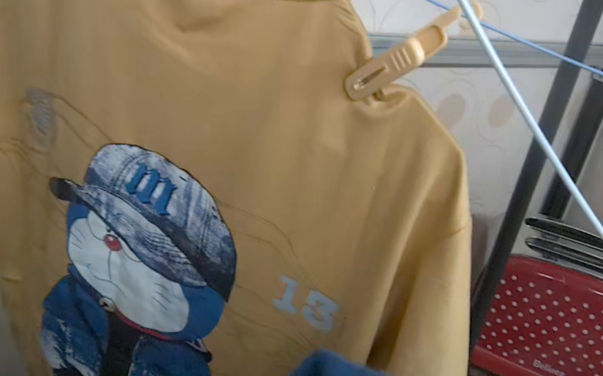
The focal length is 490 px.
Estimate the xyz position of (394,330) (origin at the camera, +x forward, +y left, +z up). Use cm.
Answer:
(29.5, -5.6, -7.7)

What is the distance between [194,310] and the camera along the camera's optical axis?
15.21 inches

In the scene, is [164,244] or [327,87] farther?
[164,244]

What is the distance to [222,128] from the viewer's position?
30.5cm

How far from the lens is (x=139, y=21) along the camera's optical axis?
0.998ft

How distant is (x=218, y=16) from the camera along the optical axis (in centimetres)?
27.5

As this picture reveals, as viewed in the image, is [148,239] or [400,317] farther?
[148,239]

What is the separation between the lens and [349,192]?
28.1 centimetres

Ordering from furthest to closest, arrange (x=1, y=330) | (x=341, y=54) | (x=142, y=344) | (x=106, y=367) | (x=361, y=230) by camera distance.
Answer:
(x=1, y=330), (x=106, y=367), (x=142, y=344), (x=361, y=230), (x=341, y=54)

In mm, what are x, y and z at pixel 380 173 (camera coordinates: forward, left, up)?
(268, -44, 9)

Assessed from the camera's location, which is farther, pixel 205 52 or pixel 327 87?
pixel 205 52

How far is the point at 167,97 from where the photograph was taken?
0.316m

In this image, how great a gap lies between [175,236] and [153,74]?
0.111 metres

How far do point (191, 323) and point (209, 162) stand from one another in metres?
0.136

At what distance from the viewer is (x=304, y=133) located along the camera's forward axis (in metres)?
0.280

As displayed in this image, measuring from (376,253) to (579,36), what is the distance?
354 millimetres

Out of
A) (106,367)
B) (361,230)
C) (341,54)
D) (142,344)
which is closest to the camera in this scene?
(341,54)

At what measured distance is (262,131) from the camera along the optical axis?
0.959ft

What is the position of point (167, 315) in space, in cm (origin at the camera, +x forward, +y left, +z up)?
(40.1, 10.2, -9.0)

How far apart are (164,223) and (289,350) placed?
0.122 meters

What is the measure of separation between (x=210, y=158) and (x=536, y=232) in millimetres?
587

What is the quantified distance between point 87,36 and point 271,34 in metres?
0.143

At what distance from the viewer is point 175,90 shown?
1.020 feet
